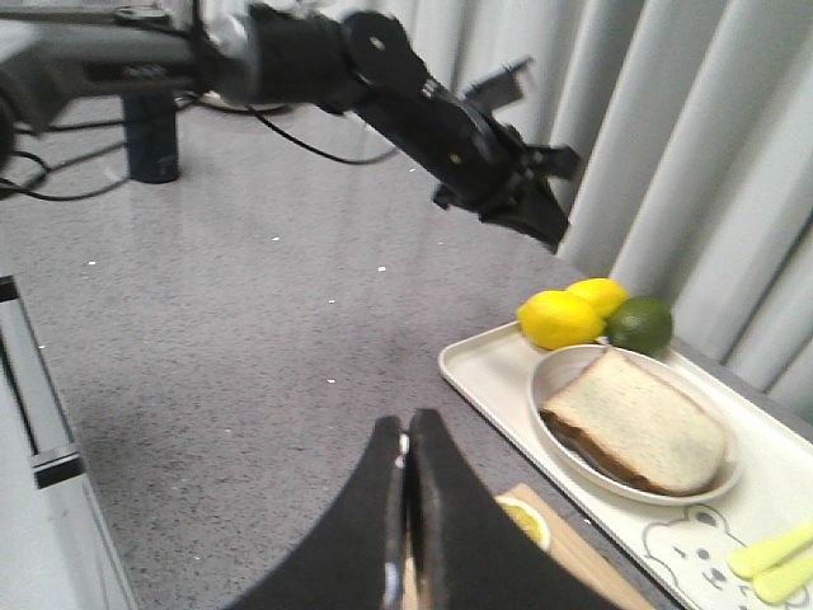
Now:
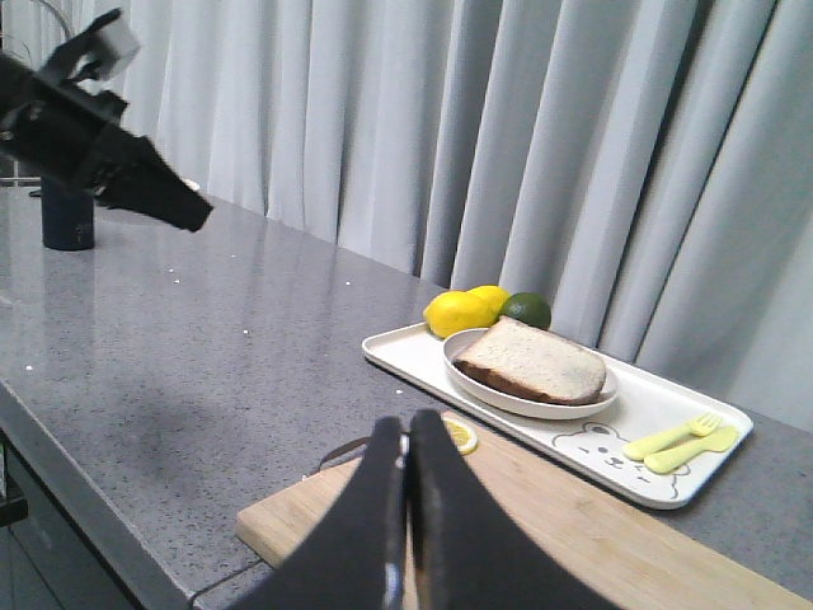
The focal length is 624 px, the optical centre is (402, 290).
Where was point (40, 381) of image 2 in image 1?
[94, 393]
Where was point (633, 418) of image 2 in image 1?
[753, 500]
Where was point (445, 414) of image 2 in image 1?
[514, 489]
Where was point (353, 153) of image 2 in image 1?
[466, 69]
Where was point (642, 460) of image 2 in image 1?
[750, 579]
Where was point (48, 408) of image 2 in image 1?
[97, 435]
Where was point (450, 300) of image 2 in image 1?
[549, 302]
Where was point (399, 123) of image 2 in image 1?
[522, 46]
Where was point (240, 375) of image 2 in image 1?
[301, 393]
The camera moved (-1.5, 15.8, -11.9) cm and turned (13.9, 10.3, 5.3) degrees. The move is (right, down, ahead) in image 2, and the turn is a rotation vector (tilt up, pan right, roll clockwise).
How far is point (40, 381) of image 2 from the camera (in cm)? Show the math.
Match in image 1: (94, 393)
Lens distortion: small
With the camera's turn undone = (94, 393) rotated by (-13.9, -10.3, -5.3) degrees = (-76, 624)
Shift in y = 624 - 381 = 243 px
Pixels from centre = 624 - 290 = 334 px
Depth = (focal length × move down - pixels from centre × move ahead) / shift = (624 × 15.8 - 334 × (-11.9)) / 243 = (9859.2 - (-3974.6)) / 243 = 13833.8 / 243 = 56.9 cm
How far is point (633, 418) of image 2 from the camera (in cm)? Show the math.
Match in image 1: (753, 500)
Lens distortion: small
With the camera's turn undone = (753, 500) rotated by (-13.9, -10.3, -5.3) degrees = (671, 628)
Shift in y = 628 - 418 = 210 px
Pixels from centre = 628 - 290 = 338 px
Depth = (focal length × move down - pixels from centre × move ahead) / shift = (624 × 15.8 - 338 × (-11.9)) / 210 = (9859.2 - (-4022.2)) / 210 = 13881.4 / 210 = 66.1 cm
